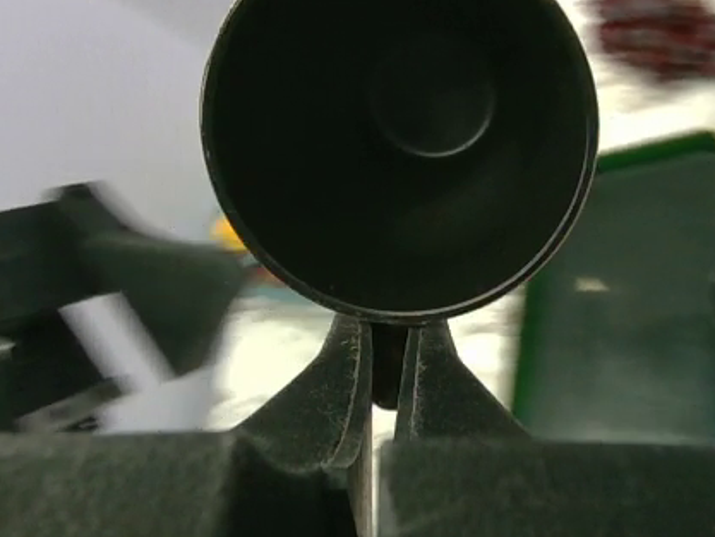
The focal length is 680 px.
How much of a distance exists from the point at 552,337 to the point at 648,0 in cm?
27.8

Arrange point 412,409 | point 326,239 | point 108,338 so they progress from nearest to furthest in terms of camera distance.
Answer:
1. point 412,409
2. point 326,239
3. point 108,338

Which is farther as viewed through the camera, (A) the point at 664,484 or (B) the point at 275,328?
(B) the point at 275,328

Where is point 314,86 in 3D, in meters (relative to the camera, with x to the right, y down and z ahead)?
(-0.008, -0.037, 0.136)

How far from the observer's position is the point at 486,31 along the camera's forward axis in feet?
0.418

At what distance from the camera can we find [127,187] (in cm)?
93.5

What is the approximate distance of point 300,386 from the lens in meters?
0.099

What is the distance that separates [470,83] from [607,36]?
0.415m

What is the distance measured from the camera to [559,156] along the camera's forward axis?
11.7 cm

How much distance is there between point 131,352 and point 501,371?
1.773 feet

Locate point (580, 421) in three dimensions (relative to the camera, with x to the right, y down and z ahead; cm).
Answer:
(16.1, 11.0, 47.7)

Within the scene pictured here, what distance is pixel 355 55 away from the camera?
137 mm

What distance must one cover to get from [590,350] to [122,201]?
67.2 centimetres

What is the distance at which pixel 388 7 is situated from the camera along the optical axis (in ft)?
0.417

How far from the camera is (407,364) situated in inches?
4.19

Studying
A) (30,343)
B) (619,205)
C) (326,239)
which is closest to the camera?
(326,239)

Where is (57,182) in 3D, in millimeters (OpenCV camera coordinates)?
(-373, -109, 875)

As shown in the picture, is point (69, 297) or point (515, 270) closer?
point (515, 270)

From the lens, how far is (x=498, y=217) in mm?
132

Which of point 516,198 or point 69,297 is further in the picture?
point 69,297

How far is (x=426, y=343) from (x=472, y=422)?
33 mm

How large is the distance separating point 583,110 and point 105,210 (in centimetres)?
25.3

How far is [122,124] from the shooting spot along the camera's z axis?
0.946 metres
